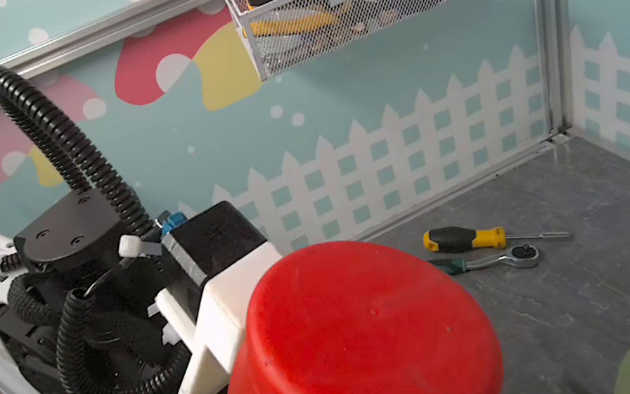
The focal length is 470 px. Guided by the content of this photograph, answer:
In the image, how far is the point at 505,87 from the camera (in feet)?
2.702

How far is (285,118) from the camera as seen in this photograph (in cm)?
72.4

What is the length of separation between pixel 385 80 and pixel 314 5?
0.263 meters

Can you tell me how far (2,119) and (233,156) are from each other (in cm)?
31.6

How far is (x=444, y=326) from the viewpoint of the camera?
0.378 ft

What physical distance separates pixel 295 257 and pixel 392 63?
2.155ft

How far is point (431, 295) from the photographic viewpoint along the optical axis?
0.124 metres

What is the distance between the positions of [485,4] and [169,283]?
2.380 ft

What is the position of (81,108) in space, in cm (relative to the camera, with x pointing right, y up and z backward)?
(-32.0, 11.4, -62.5)

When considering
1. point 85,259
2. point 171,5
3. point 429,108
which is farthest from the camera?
point 429,108

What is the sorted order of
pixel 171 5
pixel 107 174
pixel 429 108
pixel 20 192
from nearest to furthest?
pixel 107 174
pixel 171 5
pixel 20 192
pixel 429 108

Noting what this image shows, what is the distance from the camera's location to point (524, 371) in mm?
527

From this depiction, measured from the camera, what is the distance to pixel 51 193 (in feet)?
2.185

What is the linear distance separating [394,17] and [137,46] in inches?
13.33

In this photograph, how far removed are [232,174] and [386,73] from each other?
28.5 cm

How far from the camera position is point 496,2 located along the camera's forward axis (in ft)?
2.460

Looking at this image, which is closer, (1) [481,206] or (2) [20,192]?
(2) [20,192]

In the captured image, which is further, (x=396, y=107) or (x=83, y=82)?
(x=396, y=107)

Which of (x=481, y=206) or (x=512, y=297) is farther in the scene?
(x=481, y=206)

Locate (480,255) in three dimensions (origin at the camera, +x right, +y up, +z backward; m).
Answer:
(0.225, -0.072, -0.662)

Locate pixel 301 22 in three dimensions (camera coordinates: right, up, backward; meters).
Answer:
(-0.016, 0.184, -0.517)

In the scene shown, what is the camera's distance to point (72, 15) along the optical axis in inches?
22.56

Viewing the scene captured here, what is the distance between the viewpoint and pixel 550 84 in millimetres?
832
